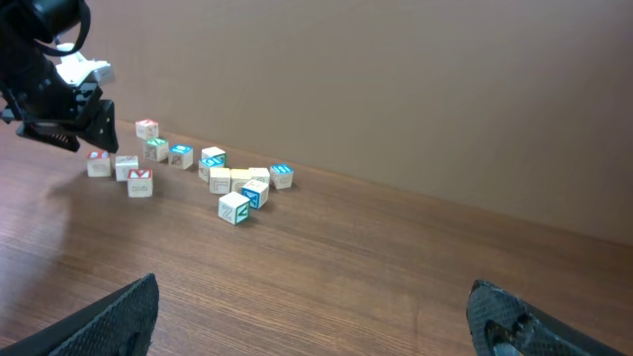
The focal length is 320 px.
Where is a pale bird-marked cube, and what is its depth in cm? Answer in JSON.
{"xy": [233, 206], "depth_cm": 42.0}
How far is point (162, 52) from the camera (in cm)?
62.4
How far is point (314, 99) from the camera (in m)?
0.601
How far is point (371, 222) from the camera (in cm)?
50.1
